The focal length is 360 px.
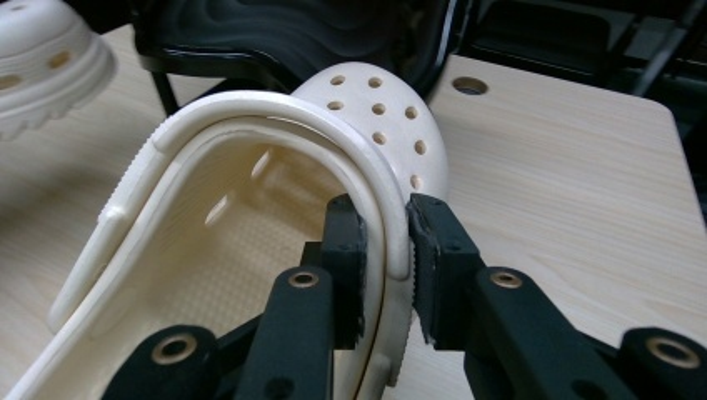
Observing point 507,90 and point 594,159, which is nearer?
point 594,159

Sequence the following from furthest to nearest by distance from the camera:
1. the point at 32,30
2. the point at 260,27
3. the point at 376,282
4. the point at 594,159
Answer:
the point at 594,159
the point at 260,27
the point at 32,30
the point at 376,282

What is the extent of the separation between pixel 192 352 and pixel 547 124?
1.556 feet

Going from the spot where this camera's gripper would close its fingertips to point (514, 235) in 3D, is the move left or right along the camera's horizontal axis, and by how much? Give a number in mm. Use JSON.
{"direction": "right", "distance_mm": 133}

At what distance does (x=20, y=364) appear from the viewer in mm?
228

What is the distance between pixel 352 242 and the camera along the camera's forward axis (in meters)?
0.08

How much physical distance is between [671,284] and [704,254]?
57 mm

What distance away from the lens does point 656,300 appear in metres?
0.28

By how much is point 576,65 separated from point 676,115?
3.203 ft

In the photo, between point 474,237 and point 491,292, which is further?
point 474,237

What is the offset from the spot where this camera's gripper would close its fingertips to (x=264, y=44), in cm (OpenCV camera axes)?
(-8.0, -13.1, 17.7)

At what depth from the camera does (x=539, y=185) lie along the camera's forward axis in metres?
0.36

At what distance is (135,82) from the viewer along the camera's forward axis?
0.47m

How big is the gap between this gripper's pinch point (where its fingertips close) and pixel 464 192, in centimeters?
25.8

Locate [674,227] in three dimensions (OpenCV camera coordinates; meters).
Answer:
(0.295, 0.026, 0.330)

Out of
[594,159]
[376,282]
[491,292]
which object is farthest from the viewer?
[594,159]

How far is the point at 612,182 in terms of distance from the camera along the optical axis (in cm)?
36.9

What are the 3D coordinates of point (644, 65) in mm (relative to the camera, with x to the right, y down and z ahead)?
(1189, -546, 1467)

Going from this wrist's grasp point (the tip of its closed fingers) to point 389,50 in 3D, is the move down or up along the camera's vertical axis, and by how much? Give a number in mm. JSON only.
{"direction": "up", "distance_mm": 121}

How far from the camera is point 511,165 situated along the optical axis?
0.38 metres

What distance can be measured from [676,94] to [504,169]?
201.2 cm

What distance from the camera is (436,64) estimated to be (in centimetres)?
26.2

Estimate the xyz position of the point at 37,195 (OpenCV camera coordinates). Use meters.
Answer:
(-0.287, -0.003, 0.327)

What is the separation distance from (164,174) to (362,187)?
62 mm

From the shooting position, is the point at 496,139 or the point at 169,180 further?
the point at 496,139

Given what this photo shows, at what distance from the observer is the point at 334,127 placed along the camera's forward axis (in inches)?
3.68

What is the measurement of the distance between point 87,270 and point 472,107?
43.8cm
